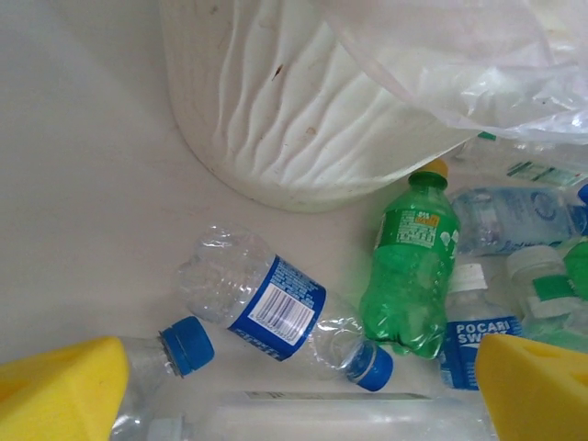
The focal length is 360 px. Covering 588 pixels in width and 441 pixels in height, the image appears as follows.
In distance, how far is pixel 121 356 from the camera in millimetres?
93

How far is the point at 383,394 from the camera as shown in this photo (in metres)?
0.273

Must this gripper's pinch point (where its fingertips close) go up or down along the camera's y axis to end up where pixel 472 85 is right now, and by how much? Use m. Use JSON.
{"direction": "up", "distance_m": 0.074}

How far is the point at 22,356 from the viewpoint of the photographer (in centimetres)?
21.3

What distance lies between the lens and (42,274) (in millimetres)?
229

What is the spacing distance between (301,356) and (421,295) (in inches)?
3.64

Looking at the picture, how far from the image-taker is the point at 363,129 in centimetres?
15.7

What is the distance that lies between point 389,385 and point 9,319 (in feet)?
0.856

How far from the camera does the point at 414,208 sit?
0.270 metres

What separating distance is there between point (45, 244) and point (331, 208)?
20.1 centimetres

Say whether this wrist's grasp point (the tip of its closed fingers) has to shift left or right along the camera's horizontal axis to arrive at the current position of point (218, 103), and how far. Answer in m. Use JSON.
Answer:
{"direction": "left", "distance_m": 0.041}

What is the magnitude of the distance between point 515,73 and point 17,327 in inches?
10.94

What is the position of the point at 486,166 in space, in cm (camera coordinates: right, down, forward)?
(19.4, -5.4, 36.3)

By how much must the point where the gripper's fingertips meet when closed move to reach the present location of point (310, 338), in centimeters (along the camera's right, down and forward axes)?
(0.8, 3.6, 12.1)

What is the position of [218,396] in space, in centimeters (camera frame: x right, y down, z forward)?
(-5.1, 11.7, 23.8)

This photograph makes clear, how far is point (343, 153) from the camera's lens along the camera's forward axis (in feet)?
0.592

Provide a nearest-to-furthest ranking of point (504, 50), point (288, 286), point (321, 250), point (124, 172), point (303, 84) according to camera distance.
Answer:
1. point (504, 50)
2. point (303, 84)
3. point (288, 286)
4. point (124, 172)
5. point (321, 250)

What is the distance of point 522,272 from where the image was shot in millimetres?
305

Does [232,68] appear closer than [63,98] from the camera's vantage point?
Yes

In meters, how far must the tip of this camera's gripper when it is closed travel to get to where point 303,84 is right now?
0.098

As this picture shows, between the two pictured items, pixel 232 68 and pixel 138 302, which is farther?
pixel 138 302

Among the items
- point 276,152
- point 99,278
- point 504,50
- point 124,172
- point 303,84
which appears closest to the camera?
point 504,50

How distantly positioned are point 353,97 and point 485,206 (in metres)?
0.201

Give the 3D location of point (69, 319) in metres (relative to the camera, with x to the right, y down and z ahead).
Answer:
(-0.142, 0.063, 0.226)

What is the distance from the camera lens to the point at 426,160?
0.198 meters

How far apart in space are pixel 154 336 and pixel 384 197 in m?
0.216

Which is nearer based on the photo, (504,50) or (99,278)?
(504,50)
